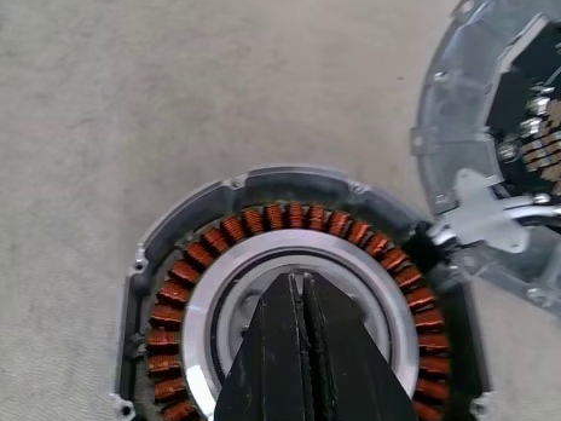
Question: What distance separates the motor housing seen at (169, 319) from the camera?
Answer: 11.5 cm

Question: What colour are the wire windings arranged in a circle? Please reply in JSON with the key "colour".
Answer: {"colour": "copper orange"}

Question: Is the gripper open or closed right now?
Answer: Closed, or very nearly so.

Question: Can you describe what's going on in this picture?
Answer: A black gripper is positioned over an opened, round motor-like device with a circle of wound coils around a shiny metal ring. At the upper right is part of another grey casing with a dark interior and some wires. Both rest on a plain, light greyish-beige surface.

